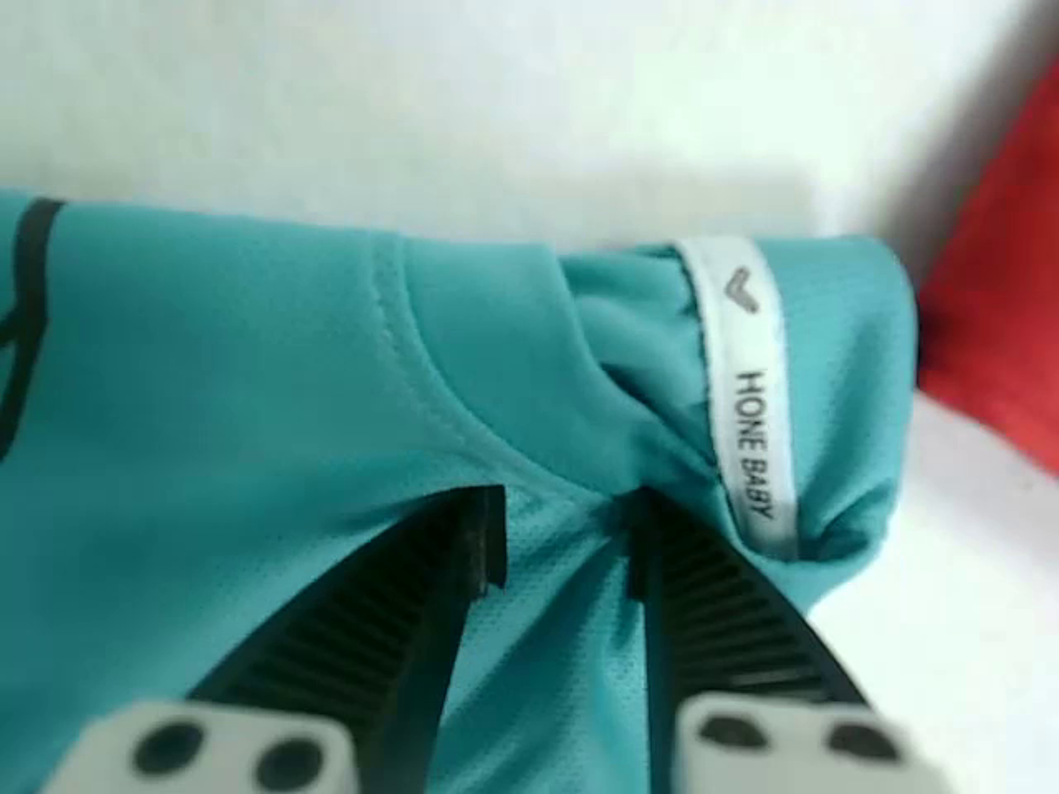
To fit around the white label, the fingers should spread 11 millimeters.
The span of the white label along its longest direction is 49 millimeters.
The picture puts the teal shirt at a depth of 106 millimeters.
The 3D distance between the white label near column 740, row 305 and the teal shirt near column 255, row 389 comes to 68 millimeters.
